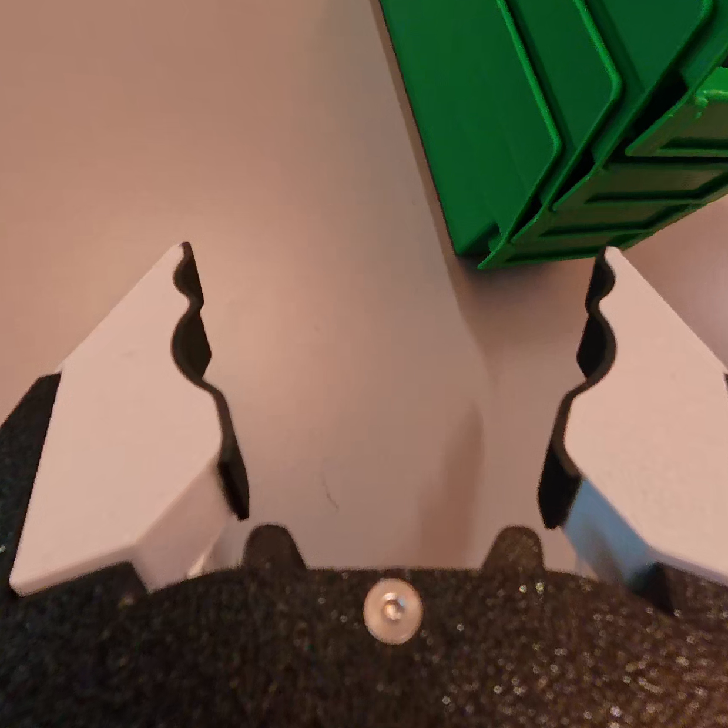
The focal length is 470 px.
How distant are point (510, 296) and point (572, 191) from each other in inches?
3.97

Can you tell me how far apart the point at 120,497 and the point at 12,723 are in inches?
0.94

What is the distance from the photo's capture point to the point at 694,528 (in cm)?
6.3

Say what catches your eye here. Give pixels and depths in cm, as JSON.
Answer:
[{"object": "bench", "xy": [77, 88], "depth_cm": 21.4}]

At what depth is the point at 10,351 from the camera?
0.188 metres

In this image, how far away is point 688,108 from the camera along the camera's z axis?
0.115 meters

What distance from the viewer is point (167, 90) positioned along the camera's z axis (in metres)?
0.226

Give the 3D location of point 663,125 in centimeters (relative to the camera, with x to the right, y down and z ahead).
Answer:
(8.7, -7.0, 12.2)

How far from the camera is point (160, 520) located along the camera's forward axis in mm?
68

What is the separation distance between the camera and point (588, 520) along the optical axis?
70 millimetres

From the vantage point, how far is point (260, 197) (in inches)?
8.94

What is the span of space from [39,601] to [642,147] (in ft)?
0.557

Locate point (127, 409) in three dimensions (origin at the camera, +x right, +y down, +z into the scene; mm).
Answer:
(-38, 6, 83)

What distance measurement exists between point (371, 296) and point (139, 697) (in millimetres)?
193

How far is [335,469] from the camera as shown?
0.691 feet
